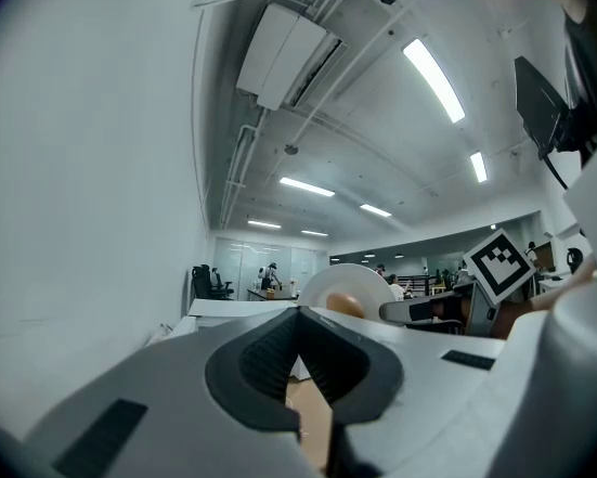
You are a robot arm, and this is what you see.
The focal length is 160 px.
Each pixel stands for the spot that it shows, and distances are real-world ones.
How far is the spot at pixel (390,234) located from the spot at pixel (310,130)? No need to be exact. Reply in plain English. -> The distance separating the spot at pixel (390,234) and the spot at pixel (310,130) is roughly 4.9 m.
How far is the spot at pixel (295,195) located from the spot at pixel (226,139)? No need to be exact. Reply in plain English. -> The distance separating the spot at pixel (295,195) and the spot at pixel (226,139) is roughly 2.7 m.
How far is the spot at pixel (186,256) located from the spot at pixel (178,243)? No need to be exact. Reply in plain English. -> The distance separating the spot at pixel (186,256) and the spot at pixel (178,243) is roughly 0.6 m.
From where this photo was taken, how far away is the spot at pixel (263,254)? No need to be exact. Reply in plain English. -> In camera coordinates, the spot at pixel (263,254) has a depth of 5.6 m.
